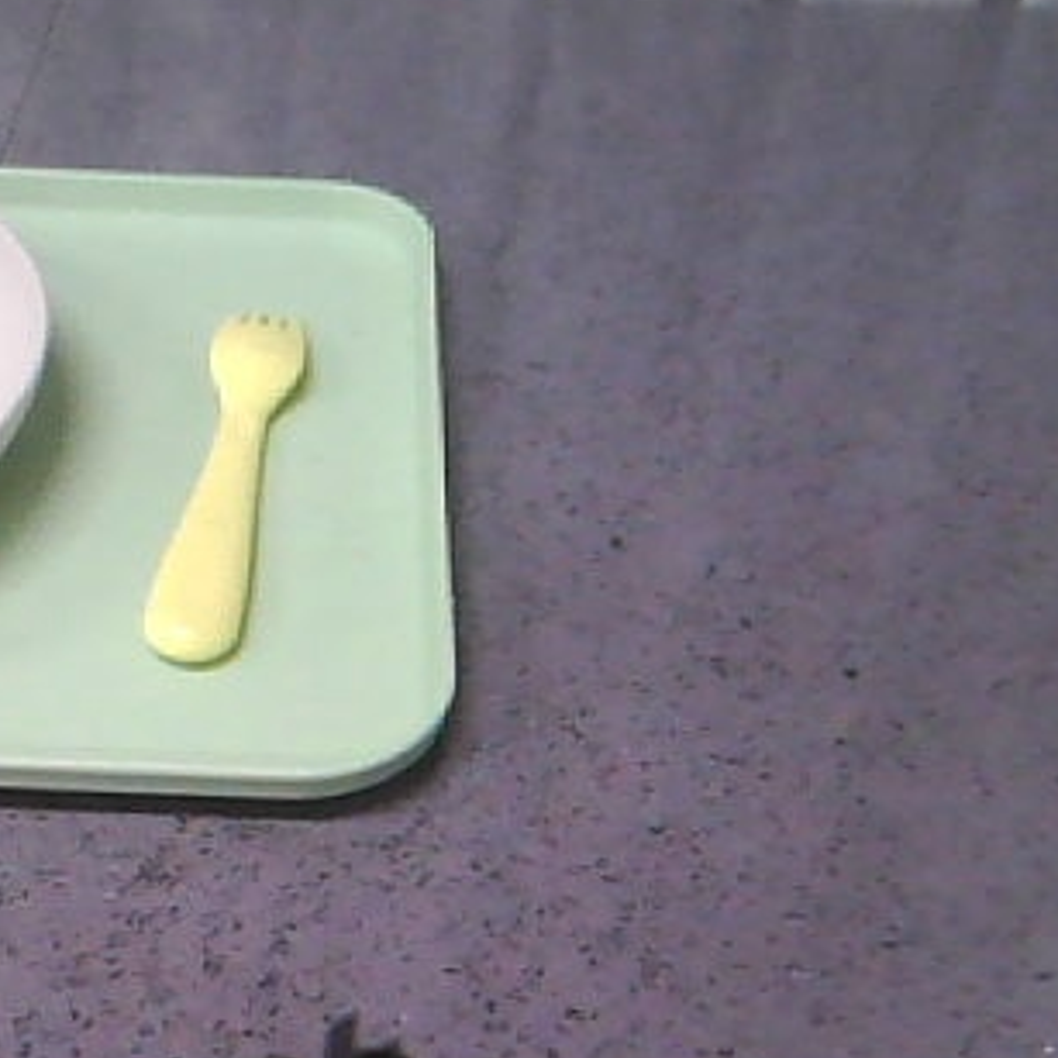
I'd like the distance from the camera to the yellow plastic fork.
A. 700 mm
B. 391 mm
B
